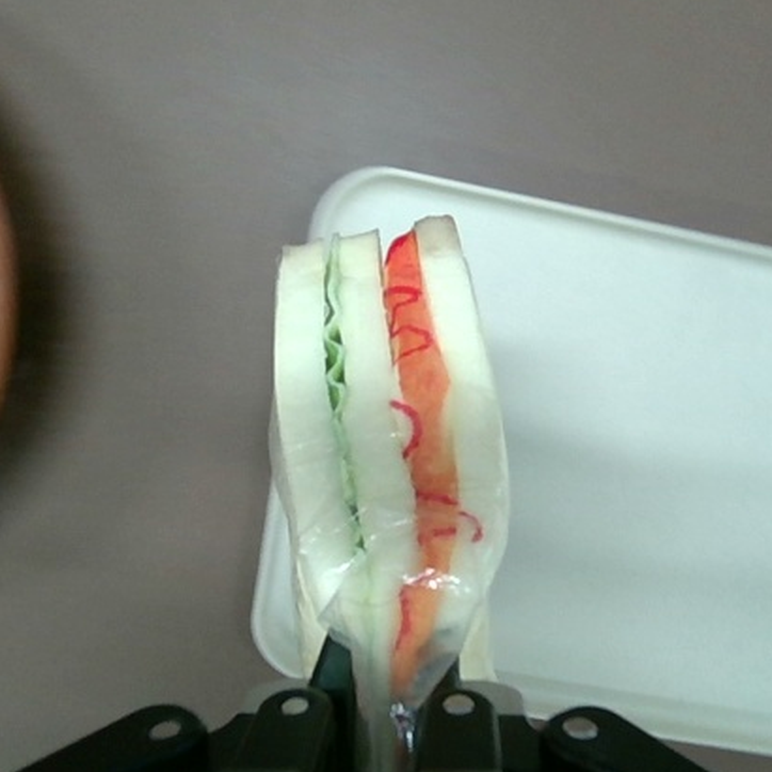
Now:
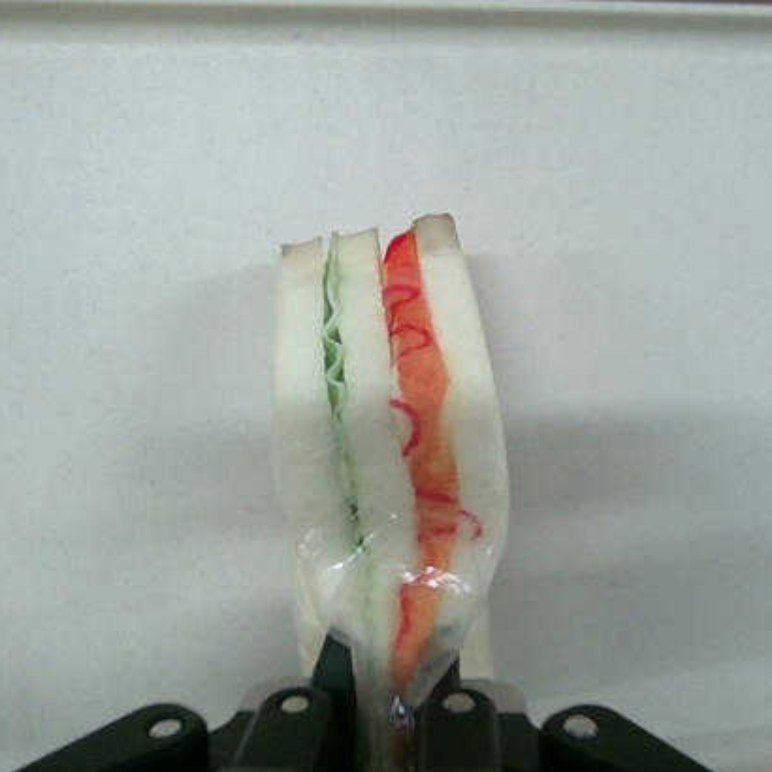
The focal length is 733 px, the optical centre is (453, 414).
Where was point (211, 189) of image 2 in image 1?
[578, 317]
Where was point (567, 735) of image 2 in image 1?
on the gripper
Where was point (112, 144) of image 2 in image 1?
[530, 280]
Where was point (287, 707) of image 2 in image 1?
on the gripper
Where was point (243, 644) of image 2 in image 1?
[514, 585]
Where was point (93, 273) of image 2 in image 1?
[497, 350]
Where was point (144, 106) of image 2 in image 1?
[554, 263]
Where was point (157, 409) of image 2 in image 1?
[508, 435]
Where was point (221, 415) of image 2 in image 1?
[543, 447]
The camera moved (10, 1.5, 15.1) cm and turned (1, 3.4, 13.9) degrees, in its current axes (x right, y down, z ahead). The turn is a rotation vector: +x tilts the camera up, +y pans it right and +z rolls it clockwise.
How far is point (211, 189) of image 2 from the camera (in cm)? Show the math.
Same point in image 1: (578, 317)
Lens distortion: small
Without the rotation = (578, 317) rotated by (-1, -3.4, -13.9) degrees = (509, 309)
Disparity in x = 509 - 211 = 298 px
Pixels from centre = 509 - 453 = 56 px
Depth = (focal length × move right - pixels from centre × move ahead) / disparity = (733 × 10 - 56 × 15.1) / 298 = (7330 - 845.6) / 298 = 6484.4 / 298 = 21.8 cm
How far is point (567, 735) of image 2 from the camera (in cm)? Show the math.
Same point in image 1: it moves with the camera, so can't triangulate
Estimated depth ≈ 10.8 cm
